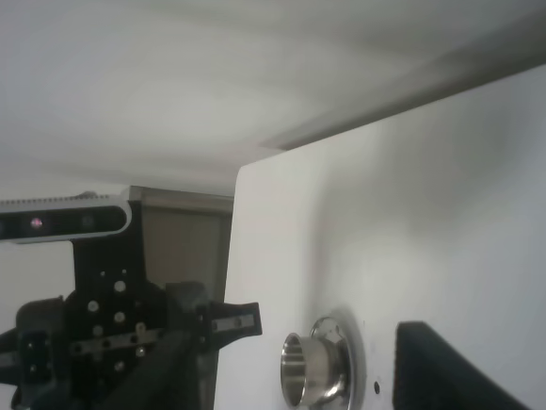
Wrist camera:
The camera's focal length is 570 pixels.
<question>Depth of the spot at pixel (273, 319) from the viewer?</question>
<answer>64.6 cm or so.</answer>
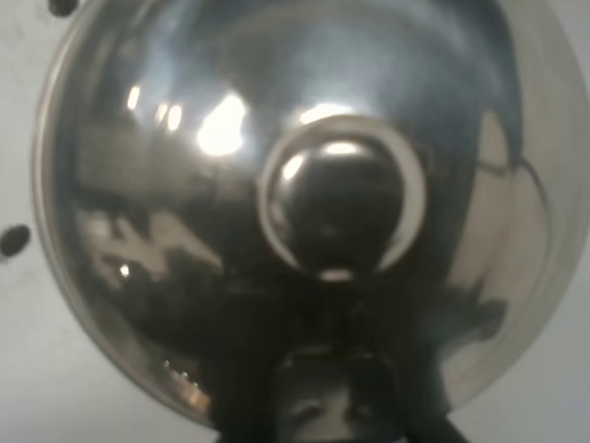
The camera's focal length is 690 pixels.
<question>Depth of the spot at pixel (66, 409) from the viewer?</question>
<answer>22.3 cm or so.</answer>
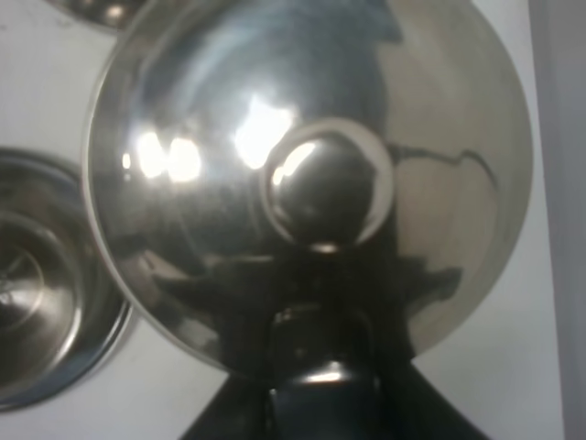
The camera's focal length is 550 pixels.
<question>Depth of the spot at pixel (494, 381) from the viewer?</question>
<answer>30.7 cm or so.</answer>
